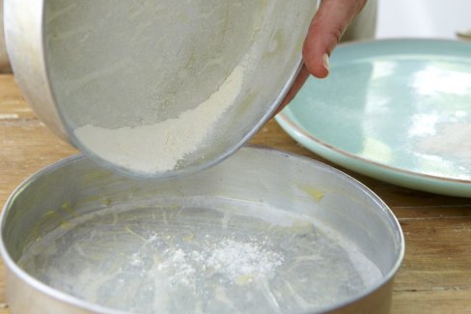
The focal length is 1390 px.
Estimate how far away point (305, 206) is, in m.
0.779
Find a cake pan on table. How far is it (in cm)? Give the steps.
Pixel: (201, 271)
Endpoints: (7, 269), (395, 271)
Span in pixels = √((395 - 7)² + (271 - 269)²) = 388 px
Actual span ≈ 19.8 cm
Depth = focal length × actual span / span in pixels = 1390 × 19.8 / 388 = 70.9 cm
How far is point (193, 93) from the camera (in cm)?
76.4
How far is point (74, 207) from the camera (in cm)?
77.6
